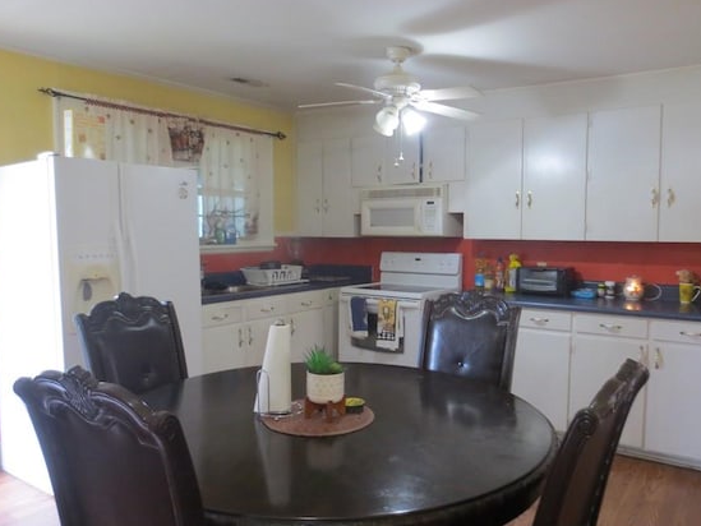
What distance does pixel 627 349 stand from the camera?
324 cm

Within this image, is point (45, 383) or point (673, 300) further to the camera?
point (673, 300)

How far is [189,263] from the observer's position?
10.9 feet

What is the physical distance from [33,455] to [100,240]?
1.15 m

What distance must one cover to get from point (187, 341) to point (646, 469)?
8.76ft

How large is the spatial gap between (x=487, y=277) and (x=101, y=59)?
9.32 ft

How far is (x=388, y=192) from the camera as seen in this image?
14.4ft

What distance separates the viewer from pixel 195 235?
336 cm

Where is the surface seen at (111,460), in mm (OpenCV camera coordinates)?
(-468, 388, 1154)

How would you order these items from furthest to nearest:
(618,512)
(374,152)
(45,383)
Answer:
(374,152), (618,512), (45,383)

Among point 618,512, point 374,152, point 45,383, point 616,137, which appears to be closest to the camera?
point 45,383

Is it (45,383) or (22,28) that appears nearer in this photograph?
(45,383)

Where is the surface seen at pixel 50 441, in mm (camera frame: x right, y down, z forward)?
(-646, 384, 1271)

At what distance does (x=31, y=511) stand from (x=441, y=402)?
2.13 metres

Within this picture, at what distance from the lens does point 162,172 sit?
3187mm

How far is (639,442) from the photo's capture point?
3.24 m

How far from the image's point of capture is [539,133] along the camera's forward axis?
3.76 meters

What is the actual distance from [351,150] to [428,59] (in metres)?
1.45

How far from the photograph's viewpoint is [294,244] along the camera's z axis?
199 inches

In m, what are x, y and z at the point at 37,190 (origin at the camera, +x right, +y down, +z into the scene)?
(-1.48, -0.34, 2.82)

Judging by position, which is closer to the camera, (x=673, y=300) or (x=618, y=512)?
(x=618, y=512)

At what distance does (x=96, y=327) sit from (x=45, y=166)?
0.99 meters

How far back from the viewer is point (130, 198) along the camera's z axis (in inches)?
119
